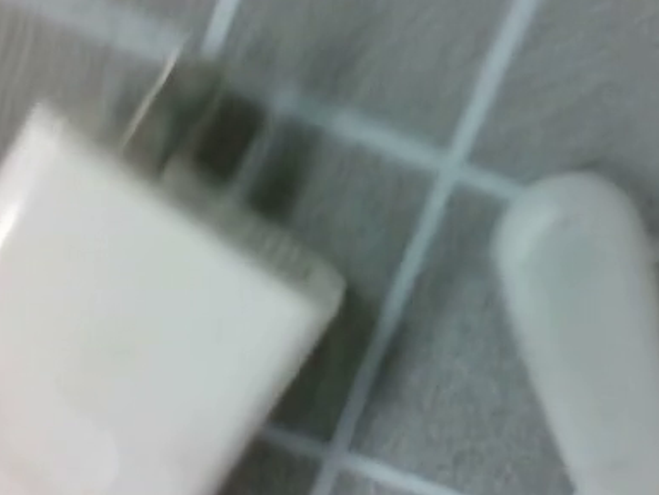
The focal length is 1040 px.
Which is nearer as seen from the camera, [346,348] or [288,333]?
[288,333]

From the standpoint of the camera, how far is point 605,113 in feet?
0.506

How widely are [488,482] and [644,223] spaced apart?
0.158 ft

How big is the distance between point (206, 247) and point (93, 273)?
0.015 meters

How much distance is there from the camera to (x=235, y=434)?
0.138 meters

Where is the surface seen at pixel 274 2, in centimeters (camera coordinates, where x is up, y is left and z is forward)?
(3.6, 0.8, 15.4)

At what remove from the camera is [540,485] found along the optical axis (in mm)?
167

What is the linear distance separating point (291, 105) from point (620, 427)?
7.0cm

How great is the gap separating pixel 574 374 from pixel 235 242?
0.056m

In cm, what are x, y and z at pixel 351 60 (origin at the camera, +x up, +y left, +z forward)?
(2.8, -0.3, 15.5)

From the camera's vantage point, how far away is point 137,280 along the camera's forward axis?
0.134m

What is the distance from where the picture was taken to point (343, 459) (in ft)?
0.552

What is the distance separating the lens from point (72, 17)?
0.156 m

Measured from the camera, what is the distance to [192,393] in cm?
13.7

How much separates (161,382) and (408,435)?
4.8cm

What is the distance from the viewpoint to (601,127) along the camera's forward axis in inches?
6.09

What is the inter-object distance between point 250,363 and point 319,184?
35mm

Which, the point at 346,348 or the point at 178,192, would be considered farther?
the point at 346,348

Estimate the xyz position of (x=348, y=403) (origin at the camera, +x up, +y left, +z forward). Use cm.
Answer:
(-2.5, -0.3, 16.6)

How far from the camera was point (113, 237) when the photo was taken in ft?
0.436
